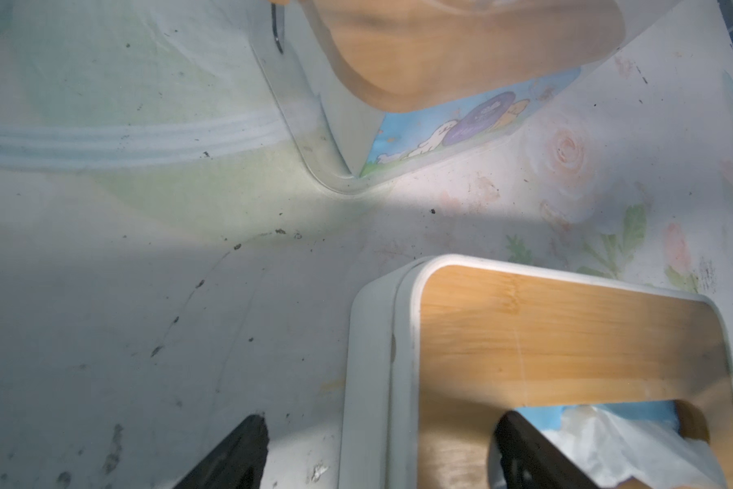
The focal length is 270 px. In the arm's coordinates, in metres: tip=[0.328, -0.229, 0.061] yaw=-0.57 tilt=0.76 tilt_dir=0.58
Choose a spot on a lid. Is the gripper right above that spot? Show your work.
Lid: at (413, 55)
Going straight down, the gripper lands at: (382, 417)
Error right in the image: about 0.000 m
Error up in the image: about 0.112 m
Image right, in the arm's axes = (cos(yaw), sin(yaw)) = (cos(-0.57), sin(-0.57)) = (0.842, -0.540)
Image up, in the arm's axes = (-sin(yaw), cos(yaw)) = (0.540, 0.842)
Move = error right * image right + error up * image up = 0.000 * (0.842, -0.540) + 0.112 * (0.540, 0.842) = (0.060, 0.094) m
Target = tip + move = (0.328, -0.229) + (0.060, 0.094) = (0.388, -0.135) m
Distance to move = sqrt(0.060^2 + 0.094^2) = 0.112 m
Lined up (within 0.02 m)? 0.112 >= 0.02, so no
